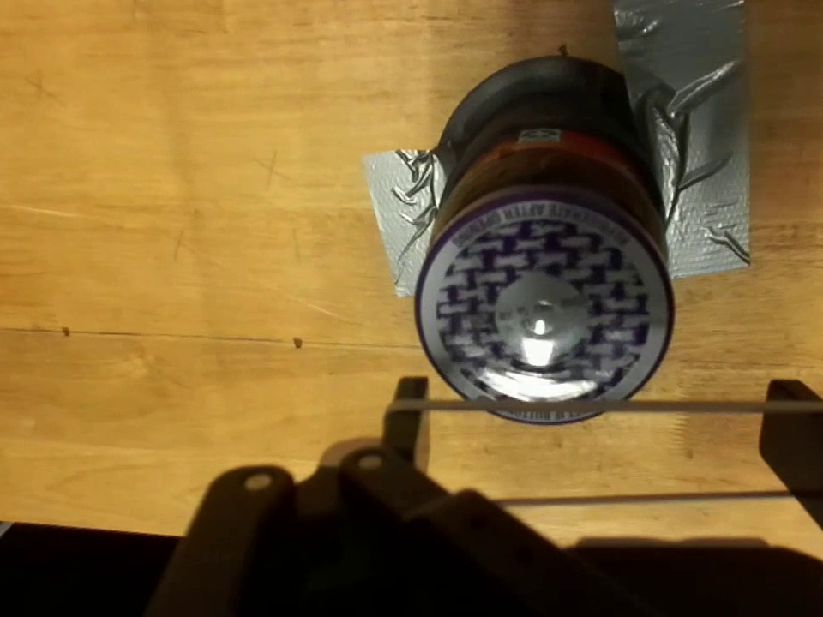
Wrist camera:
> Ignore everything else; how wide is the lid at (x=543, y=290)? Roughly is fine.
~6 cm
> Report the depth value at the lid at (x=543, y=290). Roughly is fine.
~16 cm
